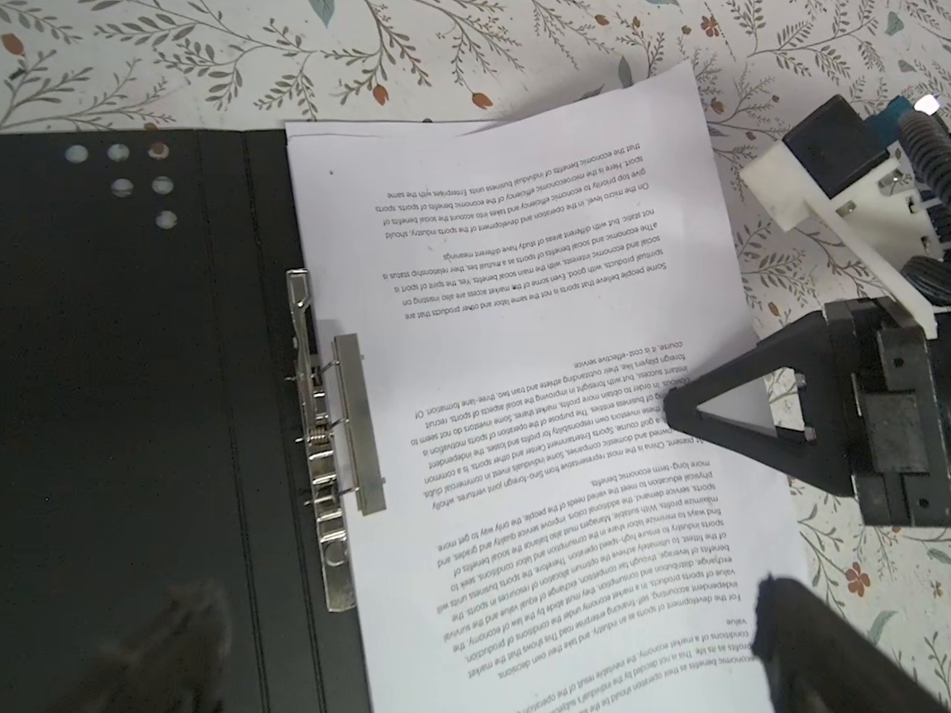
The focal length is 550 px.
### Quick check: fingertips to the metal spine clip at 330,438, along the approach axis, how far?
12.4 centimeters

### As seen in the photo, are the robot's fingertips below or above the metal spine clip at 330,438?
Below

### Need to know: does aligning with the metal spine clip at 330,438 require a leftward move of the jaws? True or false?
True

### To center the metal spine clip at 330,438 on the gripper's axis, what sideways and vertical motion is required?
6.9 centimeters to the left, 6.8 centimeters down

